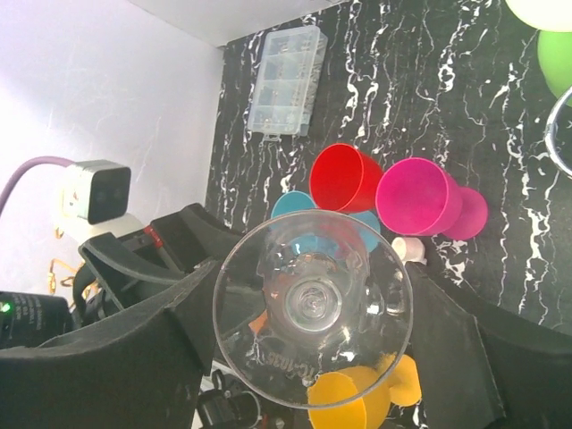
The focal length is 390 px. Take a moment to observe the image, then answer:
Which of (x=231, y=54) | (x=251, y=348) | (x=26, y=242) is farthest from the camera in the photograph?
(x=231, y=54)

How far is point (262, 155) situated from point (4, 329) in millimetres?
608

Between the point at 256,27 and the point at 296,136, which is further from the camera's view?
the point at 256,27

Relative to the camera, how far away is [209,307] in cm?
13.1

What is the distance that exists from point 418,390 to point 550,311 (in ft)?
0.683

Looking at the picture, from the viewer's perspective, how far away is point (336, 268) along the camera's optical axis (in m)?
0.131

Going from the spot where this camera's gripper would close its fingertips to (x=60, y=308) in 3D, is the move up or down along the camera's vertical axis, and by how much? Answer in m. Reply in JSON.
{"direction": "down", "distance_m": 0.048}

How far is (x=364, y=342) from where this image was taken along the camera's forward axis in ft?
0.420

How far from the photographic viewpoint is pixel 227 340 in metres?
0.131

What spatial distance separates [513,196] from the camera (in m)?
0.478

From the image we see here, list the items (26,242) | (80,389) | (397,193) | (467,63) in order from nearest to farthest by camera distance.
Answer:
(80,389) → (397,193) → (467,63) → (26,242)

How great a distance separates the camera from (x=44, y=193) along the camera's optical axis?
76.8 cm

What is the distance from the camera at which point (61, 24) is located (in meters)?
0.768

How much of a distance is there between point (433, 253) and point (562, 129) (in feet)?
0.745

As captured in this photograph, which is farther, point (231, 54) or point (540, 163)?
point (231, 54)

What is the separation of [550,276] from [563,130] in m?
0.181

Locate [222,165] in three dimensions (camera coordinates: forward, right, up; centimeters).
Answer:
(91.4, -14.5, 11.2)

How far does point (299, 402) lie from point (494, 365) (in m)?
0.067

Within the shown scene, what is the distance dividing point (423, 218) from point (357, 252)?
330mm

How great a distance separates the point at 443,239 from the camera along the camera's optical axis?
1.757 feet

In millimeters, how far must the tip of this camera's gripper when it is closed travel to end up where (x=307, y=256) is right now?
18

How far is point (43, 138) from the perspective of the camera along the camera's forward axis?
2.500 feet

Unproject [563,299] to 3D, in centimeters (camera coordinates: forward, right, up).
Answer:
(42.7, 32.9, -10.1)

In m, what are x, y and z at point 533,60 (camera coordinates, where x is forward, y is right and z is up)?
(0.480, 0.325, 0.203)

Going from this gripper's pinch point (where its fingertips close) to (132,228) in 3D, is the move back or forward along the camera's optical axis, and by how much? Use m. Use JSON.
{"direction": "forward", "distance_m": 0.163}

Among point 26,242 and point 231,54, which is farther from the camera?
point 231,54

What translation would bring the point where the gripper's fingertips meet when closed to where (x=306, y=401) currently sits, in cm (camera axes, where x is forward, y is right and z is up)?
(-2.9, -0.5, -3.8)
